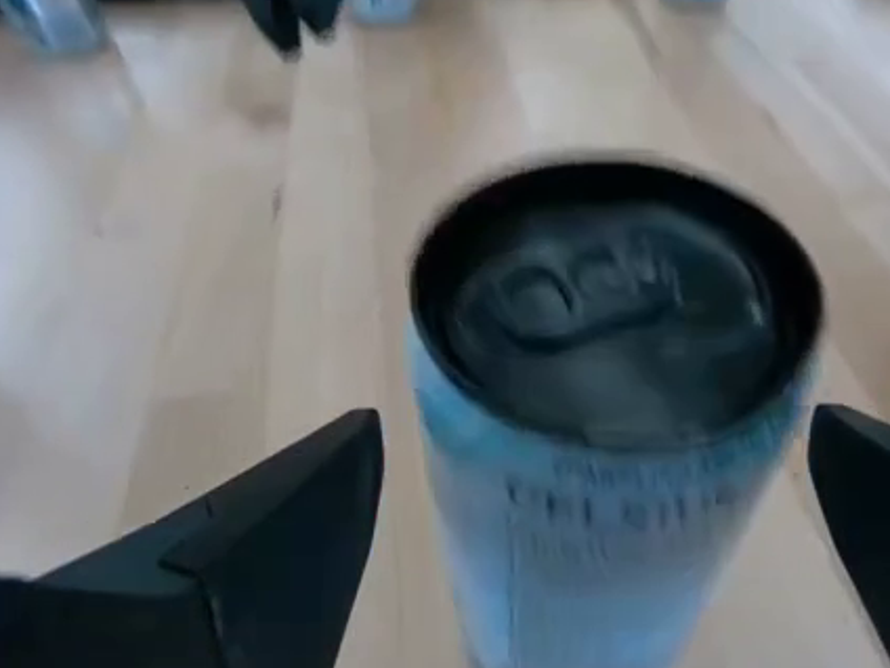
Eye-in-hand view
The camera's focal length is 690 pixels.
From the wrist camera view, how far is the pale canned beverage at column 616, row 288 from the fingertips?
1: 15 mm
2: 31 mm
2: 31 mm
